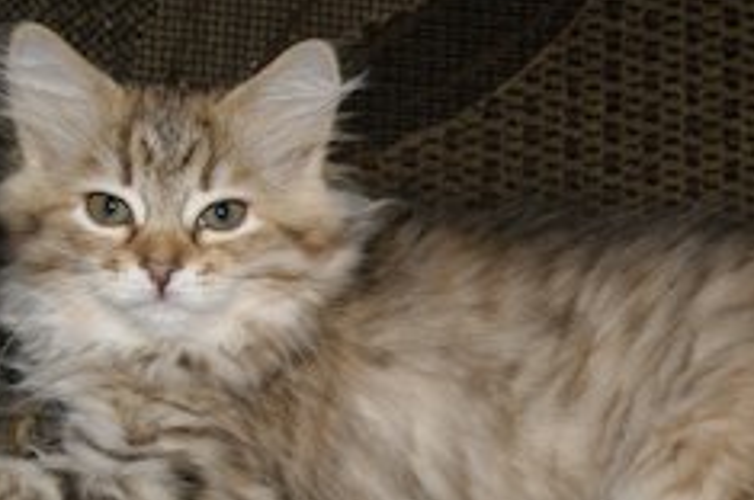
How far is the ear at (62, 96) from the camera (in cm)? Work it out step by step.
Opposite edges: (12, 27), (119, 115)
Actual span ≈ 5.2 cm
Span in pixels = √((119 - 12)² + (115 - 27)²) = 139 px
Focal length ≈ 1850 px
Depth = focal length × actual span / span in pixels = 1850 × 5.2 / 139 = 69.2 cm
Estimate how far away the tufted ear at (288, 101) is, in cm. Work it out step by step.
Opposite edges: (240, 164), (359, 78)
Actual span ≈ 5.5 cm
Span in pixels = √((359 - 240)² + (164 - 78)²) = 147 px
Depth = focal length × actual span / span in pixels = 1850 × 5.5 / 147 = 69.2 cm
